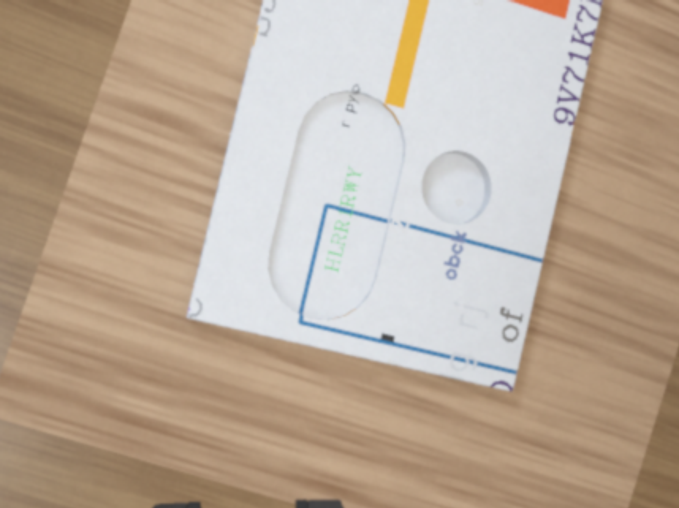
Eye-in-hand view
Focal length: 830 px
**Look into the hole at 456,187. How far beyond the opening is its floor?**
~0.7cm

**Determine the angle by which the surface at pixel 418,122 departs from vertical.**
~90°

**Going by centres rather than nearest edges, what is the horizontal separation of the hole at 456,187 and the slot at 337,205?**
~4.7cm

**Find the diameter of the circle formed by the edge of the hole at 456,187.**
~2.8cm

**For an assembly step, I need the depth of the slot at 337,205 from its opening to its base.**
~0.4cm

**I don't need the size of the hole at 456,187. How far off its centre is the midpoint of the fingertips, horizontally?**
~11.8cm

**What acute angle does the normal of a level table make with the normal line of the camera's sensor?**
~12°

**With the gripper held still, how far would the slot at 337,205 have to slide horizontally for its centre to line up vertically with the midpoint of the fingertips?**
~7.8cm

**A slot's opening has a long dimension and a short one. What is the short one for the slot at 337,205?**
~4.2cm

